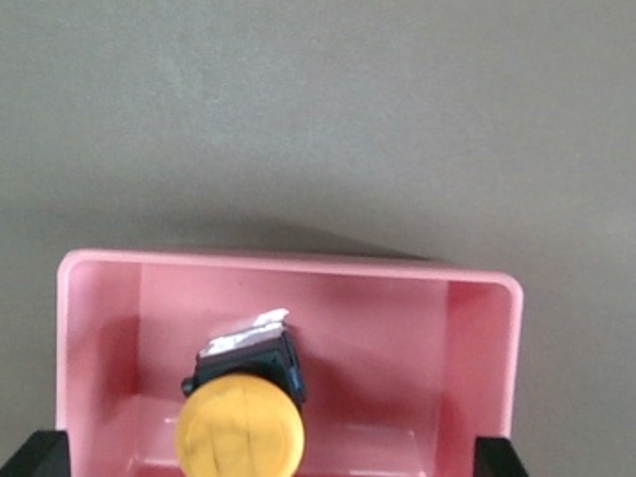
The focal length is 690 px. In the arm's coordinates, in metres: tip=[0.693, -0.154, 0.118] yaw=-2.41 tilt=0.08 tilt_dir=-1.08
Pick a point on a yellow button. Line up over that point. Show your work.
Yellow button: pixel (238, 426)
Spot straight below the gripper: (283, 395)
Gap right in the picture ≈ -0.014 m
Gap up in the picture ≈ -0.008 m
Picture right, in the arm's axes = (cos(yaw), sin(yaw)) = (cos(-2.41), sin(-2.41)) = (-0.744, -0.668)
Picture up, in the arm's axes = (-sin(yaw), cos(yaw)) = (0.668, -0.744)
Move = gap right × picture right + gap up × picture up = -0.014 × (-0.744, -0.668) + (-0.008) × (0.668, -0.744) = (0.005, 0.015) m
Target = tip + move = (0.693, -0.154) + (0.005, 0.015) = (0.698, -0.139) m
Distance to move = √(0.005² + 0.015²) = 0.016 m
Already lined up (within 0.02 m)? 0.016 < 0.02, so yes
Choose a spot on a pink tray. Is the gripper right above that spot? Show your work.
Pink tray: pixel (408, 343)
Spot straight below the gripper: (283, 395)
Gap right in the picture ≈ 0.049 m
Gap up in the picture ≈ -0.004 m
Picture right, in the arm's axes = (cos(yaw), sin(yaw)) = (cos(-2.41), sin(-2.41)) = (-0.744, -0.668)
Picture up, in the arm's axes = (-sin(yaw), cos(yaw)) = (0.668, -0.744)
Move = gap right × picture right + gap up × picture up = 0.049 × (-0.744, -0.668) + (-0.004) × (0.668, -0.744) = (-0.039, -0.030) m
Target = tip + move = (0.693, -0.154) + (-0.039, -0.030) = (0.654, -0.184) m
Distance to move = √((-0.039)² + (-0.030)²) = 0.049 m
Lined up (within 0.02 m)? 0.049 ≥ 0.02, so no
